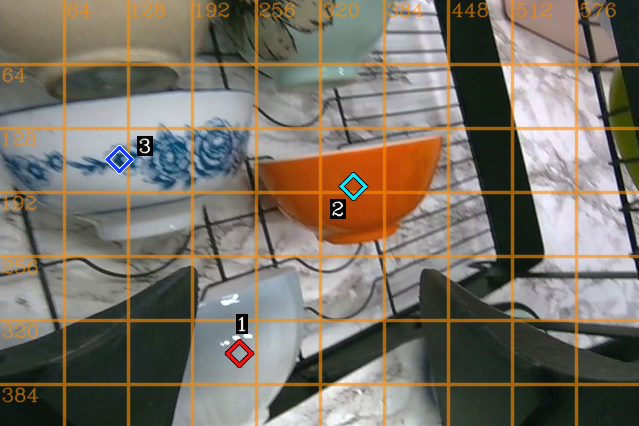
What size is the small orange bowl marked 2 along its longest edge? about 9.1cm
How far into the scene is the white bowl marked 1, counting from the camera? about 18.3cm
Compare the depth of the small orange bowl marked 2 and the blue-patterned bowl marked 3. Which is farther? the small orange bowl
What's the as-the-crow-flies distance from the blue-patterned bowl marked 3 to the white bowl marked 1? about 8.9cm
